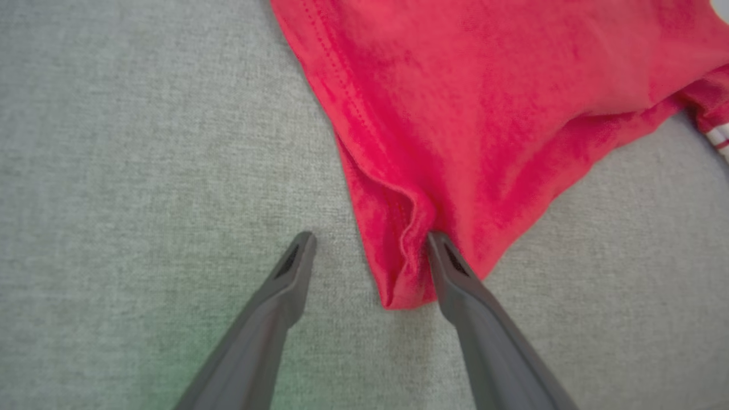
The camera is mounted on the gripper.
The red cloth seen at (455,114) appears at a camera distance of 9.7cm.
Point (382,108) lies at a distance from the red cloth seen at (455,114) of about 2.6cm.
Measured in 3D, the distance from point (416,213) to point (55,83) is 12.9cm.
From the lens, point (355,320) is about 9.2cm away.
